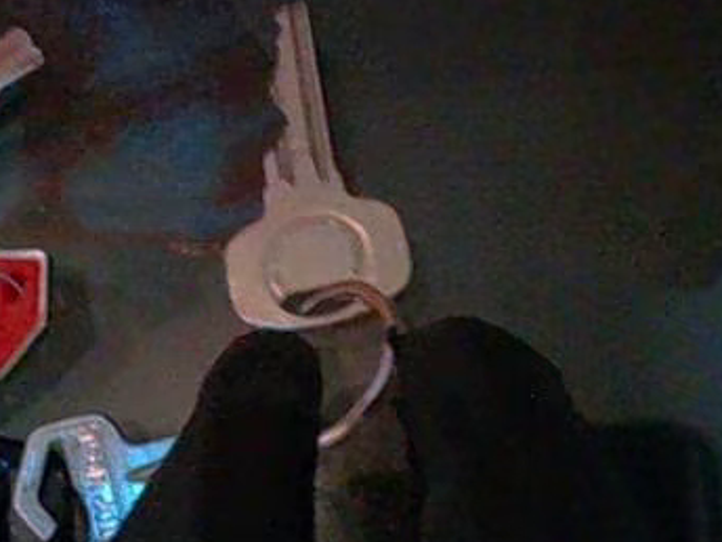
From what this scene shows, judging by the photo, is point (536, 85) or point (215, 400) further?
point (536, 85)

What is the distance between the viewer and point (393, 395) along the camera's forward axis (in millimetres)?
127

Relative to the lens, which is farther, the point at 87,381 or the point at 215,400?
the point at 87,381

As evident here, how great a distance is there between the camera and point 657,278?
0.121 metres

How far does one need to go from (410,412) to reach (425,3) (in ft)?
0.255

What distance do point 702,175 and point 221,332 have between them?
74 mm

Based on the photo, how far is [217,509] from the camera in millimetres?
69

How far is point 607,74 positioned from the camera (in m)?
0.129

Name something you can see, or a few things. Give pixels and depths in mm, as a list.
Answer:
- keys (315, 232): 130 mm

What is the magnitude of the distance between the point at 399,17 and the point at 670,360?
0.067m

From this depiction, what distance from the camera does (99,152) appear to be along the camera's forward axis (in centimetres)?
14.8

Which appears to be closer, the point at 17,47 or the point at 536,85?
the point at 536,85

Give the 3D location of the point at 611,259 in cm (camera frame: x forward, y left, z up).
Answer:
(12.3, -3.5, 0.2)

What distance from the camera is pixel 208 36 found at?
0.147 meters

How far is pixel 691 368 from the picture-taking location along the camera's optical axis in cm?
11.7

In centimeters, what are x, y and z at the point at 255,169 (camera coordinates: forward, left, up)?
(13.9, 1.8, 1.7)

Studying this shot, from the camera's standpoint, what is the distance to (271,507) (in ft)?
0.230

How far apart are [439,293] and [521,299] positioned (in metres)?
0.012
